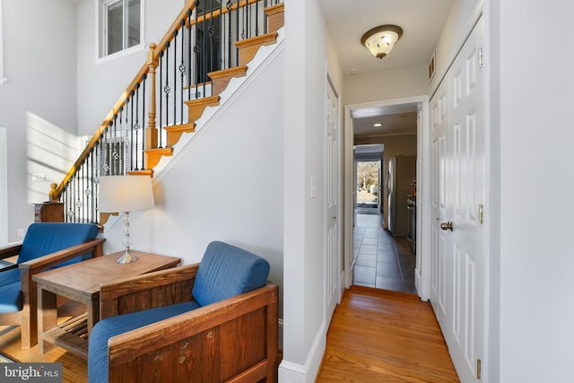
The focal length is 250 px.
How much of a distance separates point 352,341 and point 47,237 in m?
2.88

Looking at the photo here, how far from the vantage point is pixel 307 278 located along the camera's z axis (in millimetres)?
1438

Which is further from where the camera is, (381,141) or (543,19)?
(381,141)

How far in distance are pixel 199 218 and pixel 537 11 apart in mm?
2200

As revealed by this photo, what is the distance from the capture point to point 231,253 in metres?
1.58

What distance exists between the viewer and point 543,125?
87 cm

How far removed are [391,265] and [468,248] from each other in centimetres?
255

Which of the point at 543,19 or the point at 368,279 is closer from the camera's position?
the point at 543,19

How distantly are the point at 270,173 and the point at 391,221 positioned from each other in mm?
5291

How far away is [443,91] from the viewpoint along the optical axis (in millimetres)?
1979

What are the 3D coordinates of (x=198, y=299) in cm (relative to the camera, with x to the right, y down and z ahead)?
(-58, 71, 163)

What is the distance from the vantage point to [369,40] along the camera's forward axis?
202 centimetres

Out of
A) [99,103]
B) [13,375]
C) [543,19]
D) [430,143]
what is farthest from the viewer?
[99,103]

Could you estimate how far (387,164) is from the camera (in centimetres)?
676

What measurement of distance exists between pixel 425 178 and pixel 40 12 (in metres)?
7.14

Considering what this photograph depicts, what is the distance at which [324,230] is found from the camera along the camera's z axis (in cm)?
186

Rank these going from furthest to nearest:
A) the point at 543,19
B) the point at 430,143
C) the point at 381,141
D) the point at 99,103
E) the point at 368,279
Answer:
1. the point at 381,141
2. the point at 99,103
3. the point at 368,279
4. the point at 430,143
5. the point at 543,19

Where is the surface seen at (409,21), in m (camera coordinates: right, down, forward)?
(0.93, -1.29, 1.89)

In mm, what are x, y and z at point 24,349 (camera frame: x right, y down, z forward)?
(-1890, 1137, 1789)

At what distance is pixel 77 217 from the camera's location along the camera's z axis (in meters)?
4.04

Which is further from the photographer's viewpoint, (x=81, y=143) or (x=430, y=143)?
(x=81, y=143)

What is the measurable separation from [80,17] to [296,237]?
23.2ft

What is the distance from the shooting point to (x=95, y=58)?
511 cm
